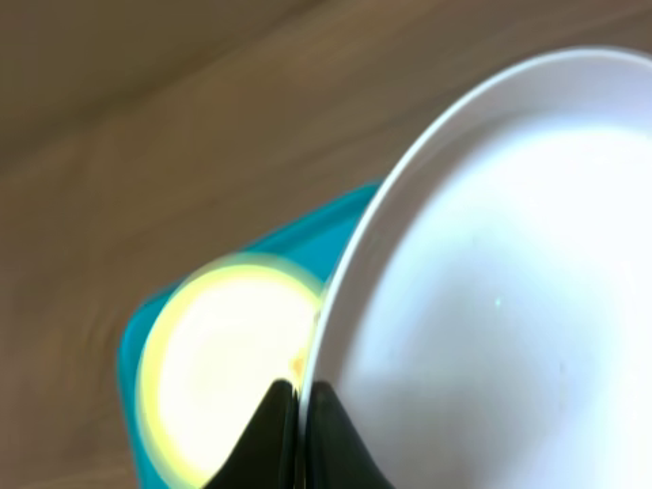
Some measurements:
**Question:** Which would the camera see as farther away: point x=234, y=361 or point x=78, y=241?
**Answer:** Point x=78, y=241

**Question:** Compare point x=603, y=42 with point x=80, y=80: which one is closer to the camera?
**Answer:** Point x=603, y=42

**Question:** Distance of point x=408, y=49 from the lens?
**Answer:** 389 mm

**Question:** please estimate depth for point x=61, y=243
**Answer:** 445 mm

**Question:** How far apart are point x=61, y=243 and point x=408, y=49 in real space, point to point?
**Answer:** 392 mm

**Question:** Can you estimate how far point x=203, y=372 is from point x=80, y=80?
**Answer:** 367 mm

**Question:** distance from camera to point x=203, y=372?
**Answer:** 360 mm

**Question:** Between point x=234, y=361 and point x=78, y=241, how far is it?
**Answer:** 223 mm

